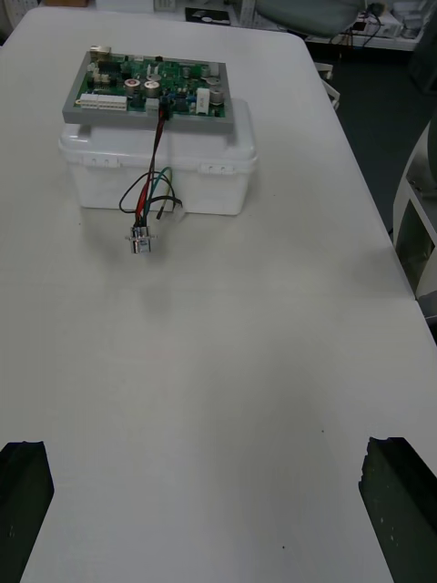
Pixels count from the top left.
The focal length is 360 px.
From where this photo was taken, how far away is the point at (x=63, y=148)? Roughly 42.7 centimeters.
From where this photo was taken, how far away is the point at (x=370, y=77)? Roughly 247.7 centimeters.
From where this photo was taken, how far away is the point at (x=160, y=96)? Roughly 42.3 centimeters.
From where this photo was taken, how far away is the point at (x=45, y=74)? Roughly 73.1 centimeters.
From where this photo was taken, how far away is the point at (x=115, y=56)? Roughly 46.4 centimeters.
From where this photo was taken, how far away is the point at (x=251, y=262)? Roughly 49.2 centimeters.
